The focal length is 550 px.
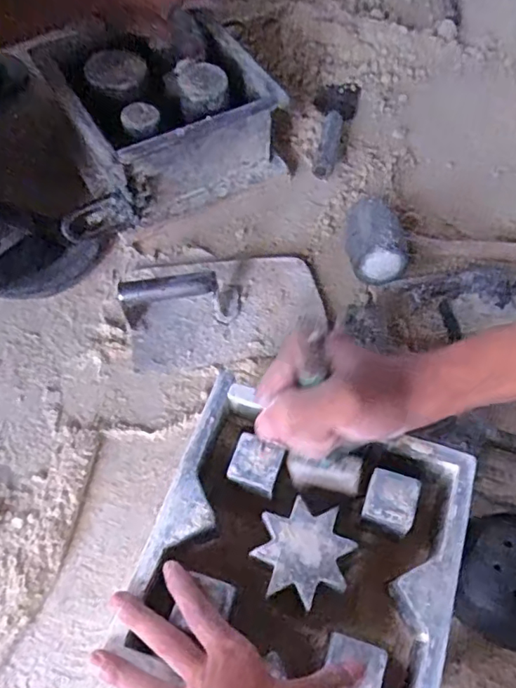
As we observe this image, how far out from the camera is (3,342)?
0.64 m

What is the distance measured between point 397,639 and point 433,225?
20.99 inches

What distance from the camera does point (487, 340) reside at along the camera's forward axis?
0.33 meters

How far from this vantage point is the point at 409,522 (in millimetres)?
412

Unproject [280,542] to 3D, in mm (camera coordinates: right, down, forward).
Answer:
(17, 151, 410)

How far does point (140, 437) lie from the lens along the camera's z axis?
1.915 ft

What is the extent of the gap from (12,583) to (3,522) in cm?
5.9

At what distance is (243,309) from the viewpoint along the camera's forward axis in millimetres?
654

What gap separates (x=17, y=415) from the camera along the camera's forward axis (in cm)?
60.2

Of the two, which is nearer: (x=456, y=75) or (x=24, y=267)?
(x=24, y=267)

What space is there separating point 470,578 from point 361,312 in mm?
282

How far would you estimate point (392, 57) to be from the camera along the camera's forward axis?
2.893 feet

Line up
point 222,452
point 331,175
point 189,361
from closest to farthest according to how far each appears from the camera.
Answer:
point 222,452 < point 189,361 < point 331,175

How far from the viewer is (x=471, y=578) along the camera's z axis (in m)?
0.45

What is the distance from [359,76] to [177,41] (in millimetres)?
324

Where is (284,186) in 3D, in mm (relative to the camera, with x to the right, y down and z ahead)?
(37, -216, 757)

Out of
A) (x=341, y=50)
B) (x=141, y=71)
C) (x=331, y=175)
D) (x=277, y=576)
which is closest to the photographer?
(x=277, y=576)

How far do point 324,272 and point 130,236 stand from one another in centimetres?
24.9

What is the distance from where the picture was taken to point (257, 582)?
1.505ft

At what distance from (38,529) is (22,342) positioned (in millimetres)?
219

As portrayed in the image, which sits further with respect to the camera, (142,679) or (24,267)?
(24,267)

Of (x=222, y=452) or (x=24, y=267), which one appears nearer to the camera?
(x=222, y=452)

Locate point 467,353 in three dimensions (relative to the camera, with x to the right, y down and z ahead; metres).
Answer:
(0.127, 0.006, 0.325)
